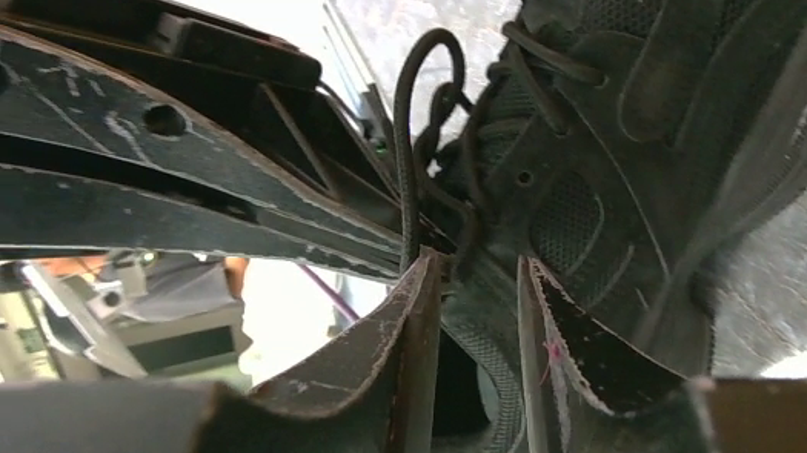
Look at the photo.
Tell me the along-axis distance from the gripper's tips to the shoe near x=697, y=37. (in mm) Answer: 35 millimeters more.
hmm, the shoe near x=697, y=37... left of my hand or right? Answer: Right, I think.
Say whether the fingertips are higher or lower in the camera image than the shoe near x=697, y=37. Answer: The fingertips are lower in the camera image.
